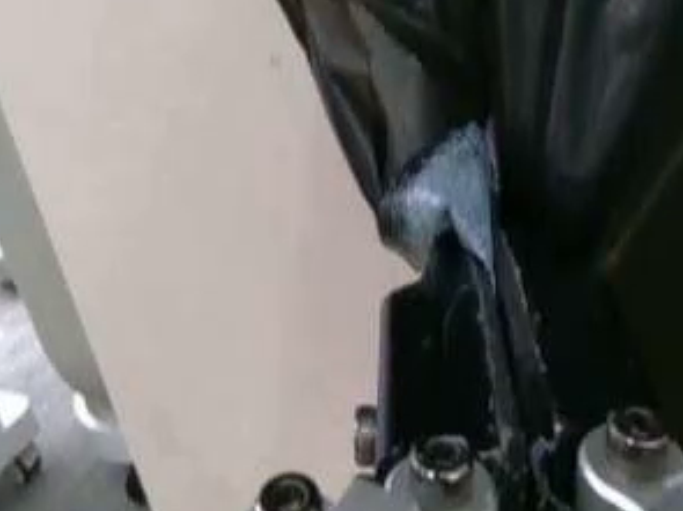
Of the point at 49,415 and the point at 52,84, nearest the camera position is the point at 52,84.
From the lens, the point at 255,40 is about 0.42 m away.
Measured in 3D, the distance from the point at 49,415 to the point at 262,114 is 1.18 m.
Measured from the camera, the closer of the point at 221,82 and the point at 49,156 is the point at 221,82.
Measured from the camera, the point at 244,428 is 0.56 m away.
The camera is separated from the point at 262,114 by 0.43 m.
